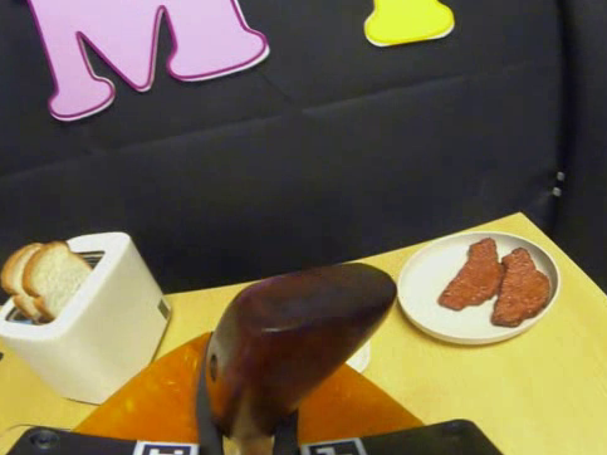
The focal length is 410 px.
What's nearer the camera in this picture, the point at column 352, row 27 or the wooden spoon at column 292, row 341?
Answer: the wooden spoon at column 292, row 341
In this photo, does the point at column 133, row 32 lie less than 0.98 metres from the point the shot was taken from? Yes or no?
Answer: yes
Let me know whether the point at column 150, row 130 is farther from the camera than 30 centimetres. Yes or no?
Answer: yes
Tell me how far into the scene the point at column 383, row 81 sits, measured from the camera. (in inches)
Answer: 23.5 inches
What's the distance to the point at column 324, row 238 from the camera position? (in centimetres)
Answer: 73.0 centimetres
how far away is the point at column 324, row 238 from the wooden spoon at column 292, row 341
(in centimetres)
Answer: 66.1 centimetres
